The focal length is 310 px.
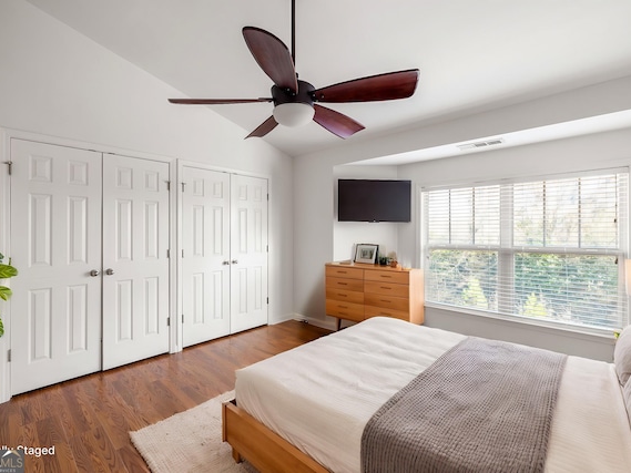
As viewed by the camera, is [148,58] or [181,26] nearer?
[181,26]

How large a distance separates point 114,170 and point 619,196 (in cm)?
474

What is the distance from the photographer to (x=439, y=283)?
3932mm

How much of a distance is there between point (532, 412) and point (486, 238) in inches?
101

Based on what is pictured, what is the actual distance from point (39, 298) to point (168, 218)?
1303 mm

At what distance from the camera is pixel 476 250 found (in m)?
3.67

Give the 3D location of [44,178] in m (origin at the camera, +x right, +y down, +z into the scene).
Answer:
(-2.35, -0.50, 2.60)

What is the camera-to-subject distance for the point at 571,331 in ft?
9.92

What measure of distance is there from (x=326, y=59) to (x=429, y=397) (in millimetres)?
2563

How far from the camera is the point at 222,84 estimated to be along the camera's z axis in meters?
3.16

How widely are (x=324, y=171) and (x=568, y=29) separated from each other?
2.83m

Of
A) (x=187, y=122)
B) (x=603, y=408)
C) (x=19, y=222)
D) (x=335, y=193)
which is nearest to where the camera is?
(x=603, y=408)

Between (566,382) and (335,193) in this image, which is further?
(335,193)

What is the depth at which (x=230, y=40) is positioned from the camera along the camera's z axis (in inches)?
102

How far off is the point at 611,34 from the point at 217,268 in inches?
157

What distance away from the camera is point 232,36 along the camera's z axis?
99.9 inches

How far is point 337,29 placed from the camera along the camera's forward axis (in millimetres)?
2270

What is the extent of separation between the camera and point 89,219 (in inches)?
112

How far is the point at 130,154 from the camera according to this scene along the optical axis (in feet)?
10.1

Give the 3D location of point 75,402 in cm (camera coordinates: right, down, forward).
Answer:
(-191, 132, 239)

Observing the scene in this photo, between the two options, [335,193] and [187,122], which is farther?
[335,193]

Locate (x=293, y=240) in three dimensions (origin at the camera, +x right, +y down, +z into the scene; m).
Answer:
(-0.36, 0.07, 4.81)

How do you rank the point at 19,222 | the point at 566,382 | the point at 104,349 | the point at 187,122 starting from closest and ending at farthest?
the point at 566,382, the point at 19,222, the point at 104,349, the point at 187,122
